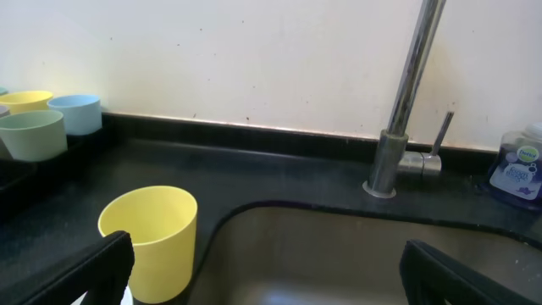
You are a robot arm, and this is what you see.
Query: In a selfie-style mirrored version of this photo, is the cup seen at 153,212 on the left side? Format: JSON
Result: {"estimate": "no"}
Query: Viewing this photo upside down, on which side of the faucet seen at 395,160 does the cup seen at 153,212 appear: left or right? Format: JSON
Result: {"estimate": "right"}
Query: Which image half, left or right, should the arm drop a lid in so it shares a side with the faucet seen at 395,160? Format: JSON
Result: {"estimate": "right"}
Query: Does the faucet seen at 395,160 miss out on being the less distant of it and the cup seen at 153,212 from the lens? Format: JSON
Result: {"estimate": "yes"}
